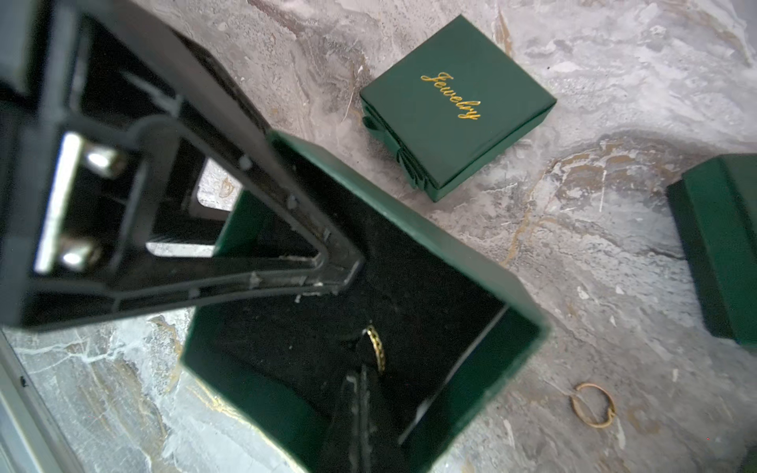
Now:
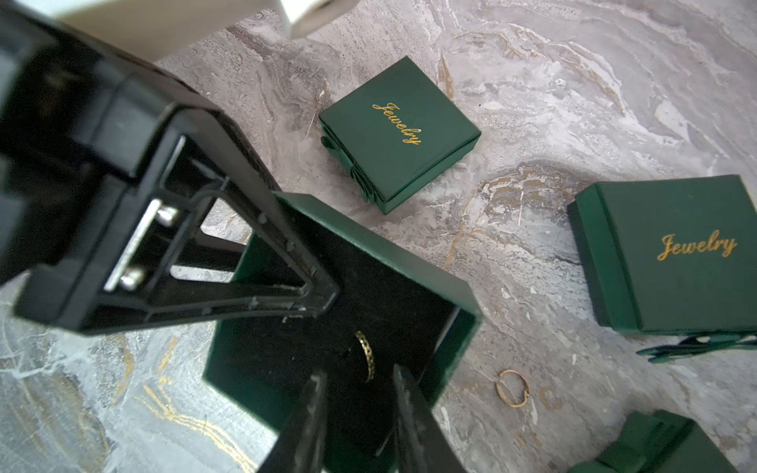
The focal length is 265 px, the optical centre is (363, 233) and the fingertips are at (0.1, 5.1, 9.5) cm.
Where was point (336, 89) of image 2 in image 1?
[375, 63]
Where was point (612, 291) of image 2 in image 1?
[736, 293]
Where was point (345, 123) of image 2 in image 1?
[390, 99]
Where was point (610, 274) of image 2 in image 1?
[738, 273]
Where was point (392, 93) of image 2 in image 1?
[444, 61]
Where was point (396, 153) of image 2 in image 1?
[451, 131]
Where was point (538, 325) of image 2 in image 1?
[626, 332]
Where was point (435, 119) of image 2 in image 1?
[498, 87]
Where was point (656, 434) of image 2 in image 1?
out of view
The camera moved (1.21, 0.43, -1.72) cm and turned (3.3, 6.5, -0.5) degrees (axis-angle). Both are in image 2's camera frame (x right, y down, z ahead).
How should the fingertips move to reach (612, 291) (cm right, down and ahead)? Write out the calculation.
In image 1: (736, 293)
Lens distortion: small
Corrected for the turn = (736, 293) rotated by (-3.3, -6.5, 0.5) degrees = (662, 303)
Disparity in x = 662 − 612 = 50 px
Pixels from centre = 662 − 363 = 299 px
Depth = (focal length × move right − pixels from centre × move ahead) ÷ disparity = (265 × 1.21 − 299 × (-1.72)) ÷ 50 = (320.65 − (-514.28)) ÷ 50 = 834.93 ÷ 50 = 16.7 cm
Right of the camera ≈ 15.8 cm
Down from the camera ≈ 3.5 cm
Offset = (right, down, depth) − fingertips = (15.8, 3.5, 16.7) − (0.1, 5.1, 9.5) = (15.7, -1.6, 7.2) cm
Between the fingers? no
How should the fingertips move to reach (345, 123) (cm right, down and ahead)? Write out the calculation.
In image 1: (390, 99)
Lens distortion: small
Corrected for the turn = (390, 99) rotated by (-3.3, -6.5, 0.5) degrees = (361, 118)
Disparity in x = 361 − 345 = 16 px
Pixels from centre = 361 − 363 = -2 px
Depth = (focal length × move right − pixels from centre × move ahead) ÷ disparity = (265 × 1.21 − (-2) × (-1.72)) ÷ 16 = (320.65 − 3.44) ÷ 16 = 317.21 ÷ 16 = 19.8 cm
Right of the camera ≈ -1.3 cm
Down from the camera ≈ -7.7 cm
Offset = (right, down, depth) − fingertips = (-1.3, -7.7, 19.8) − (0.1, 5.1, 9.5) = (-1.4, -12.8, 10.3) cm
Between the fingers? no
